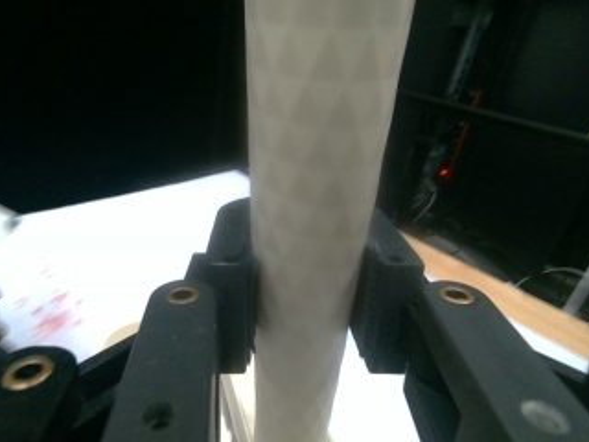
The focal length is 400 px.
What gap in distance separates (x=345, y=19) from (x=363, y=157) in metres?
0.021

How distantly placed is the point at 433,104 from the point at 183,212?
872 millimetres

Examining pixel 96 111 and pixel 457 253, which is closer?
pixel 96 111

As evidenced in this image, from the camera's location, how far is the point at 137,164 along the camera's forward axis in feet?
3.633

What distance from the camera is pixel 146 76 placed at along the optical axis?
1.023 m

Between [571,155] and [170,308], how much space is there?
1.702 meters

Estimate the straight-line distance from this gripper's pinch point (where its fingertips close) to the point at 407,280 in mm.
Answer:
41

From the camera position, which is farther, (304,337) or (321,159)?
(304,337)

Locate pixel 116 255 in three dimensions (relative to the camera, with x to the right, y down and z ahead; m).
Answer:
(-0.174, 0.033, 0.378)

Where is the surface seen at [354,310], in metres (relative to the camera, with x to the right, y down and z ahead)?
(0.013, 0.019, 0.088)

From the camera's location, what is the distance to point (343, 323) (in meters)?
0.088

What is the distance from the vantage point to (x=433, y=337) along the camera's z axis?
6.6 centimetres

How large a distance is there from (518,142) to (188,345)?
70.96 inches

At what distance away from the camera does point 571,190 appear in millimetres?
1458

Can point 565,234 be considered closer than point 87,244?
No

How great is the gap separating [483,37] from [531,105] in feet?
1.140

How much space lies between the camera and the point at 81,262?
35.9 centimetres

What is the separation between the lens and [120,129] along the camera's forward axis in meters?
1.019

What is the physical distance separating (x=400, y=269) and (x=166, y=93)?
3.772 feet

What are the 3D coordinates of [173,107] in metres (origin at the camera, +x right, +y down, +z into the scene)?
(-0.352, -0.329, 1.138)

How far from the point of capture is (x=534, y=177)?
61.55 inches

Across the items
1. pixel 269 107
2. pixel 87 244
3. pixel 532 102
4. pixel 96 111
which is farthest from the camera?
pixel 532 102

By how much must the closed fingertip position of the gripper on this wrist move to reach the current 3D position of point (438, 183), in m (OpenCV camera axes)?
(0.660, -0.181, 1.784)

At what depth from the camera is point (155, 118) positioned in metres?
1.100

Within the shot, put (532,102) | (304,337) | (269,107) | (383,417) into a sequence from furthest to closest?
(532,102) > (383,417) > (304,337) > (269,107)

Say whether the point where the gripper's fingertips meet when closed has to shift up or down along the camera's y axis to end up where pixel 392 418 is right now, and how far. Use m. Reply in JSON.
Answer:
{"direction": "down", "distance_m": 0.124}

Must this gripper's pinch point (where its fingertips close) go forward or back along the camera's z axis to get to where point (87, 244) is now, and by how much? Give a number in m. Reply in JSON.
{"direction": "forward", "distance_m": 0.273}
